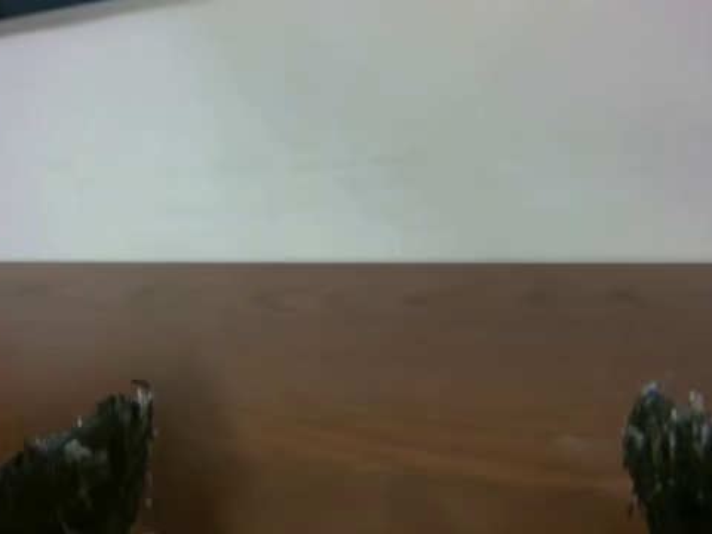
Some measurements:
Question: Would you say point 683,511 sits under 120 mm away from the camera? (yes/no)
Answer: Yes

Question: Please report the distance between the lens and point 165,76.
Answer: 660 mm

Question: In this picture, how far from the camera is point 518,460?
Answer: 323 mm

